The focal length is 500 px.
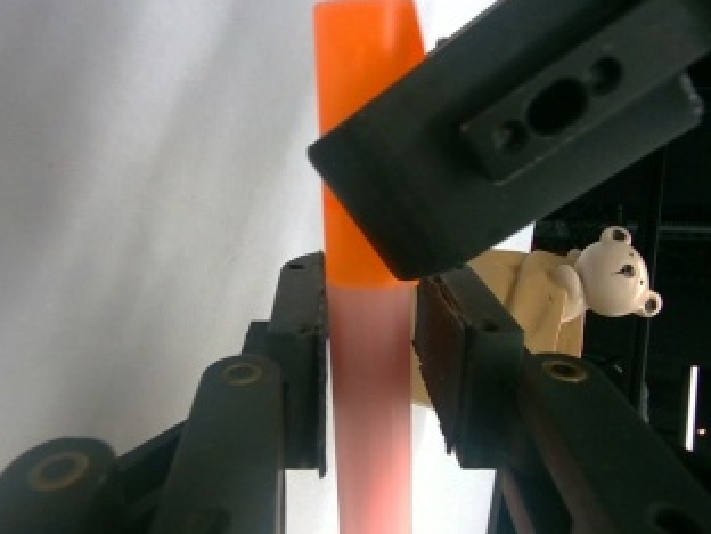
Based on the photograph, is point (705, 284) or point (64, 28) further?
point (705, 284)

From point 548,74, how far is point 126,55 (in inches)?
3.81

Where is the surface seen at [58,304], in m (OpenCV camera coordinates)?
(-0.062, 0.008, 0.099)

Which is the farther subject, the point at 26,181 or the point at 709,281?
the point at 709,281

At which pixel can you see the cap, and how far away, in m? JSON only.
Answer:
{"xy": [363, 62], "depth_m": 0.069}

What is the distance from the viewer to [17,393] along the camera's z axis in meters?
0.093

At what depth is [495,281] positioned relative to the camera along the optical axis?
19.4 cm

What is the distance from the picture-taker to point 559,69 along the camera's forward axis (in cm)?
4.8

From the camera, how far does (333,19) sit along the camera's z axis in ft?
0.225

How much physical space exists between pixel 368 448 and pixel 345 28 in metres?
0.064

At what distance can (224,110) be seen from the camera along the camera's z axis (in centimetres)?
13.6

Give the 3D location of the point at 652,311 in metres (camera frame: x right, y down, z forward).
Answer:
(0.107, 0.016, 0.184)

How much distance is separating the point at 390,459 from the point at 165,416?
2.78 inches

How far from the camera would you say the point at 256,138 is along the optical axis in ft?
0.485

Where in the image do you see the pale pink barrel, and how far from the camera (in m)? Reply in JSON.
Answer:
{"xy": [370, 448], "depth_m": 0.081}

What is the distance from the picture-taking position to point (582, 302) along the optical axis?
18.6 centimetres

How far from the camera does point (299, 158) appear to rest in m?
0.168

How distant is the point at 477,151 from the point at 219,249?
0.101 metres

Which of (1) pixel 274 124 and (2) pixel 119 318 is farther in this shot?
(1) pixel 274 124
